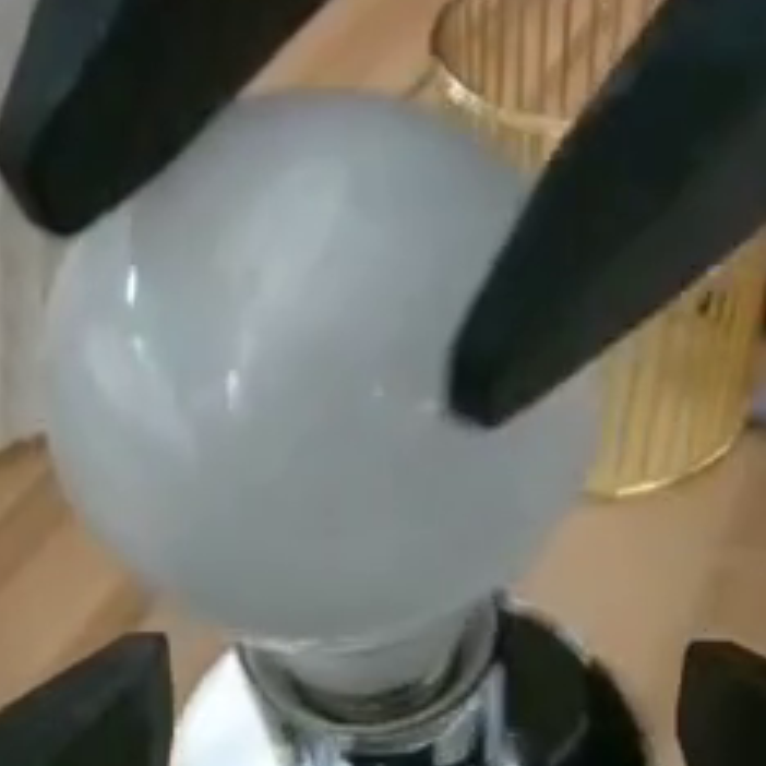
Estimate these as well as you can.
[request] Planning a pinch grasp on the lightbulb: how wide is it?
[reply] 0.054 m
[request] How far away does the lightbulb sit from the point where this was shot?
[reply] 0.097 m
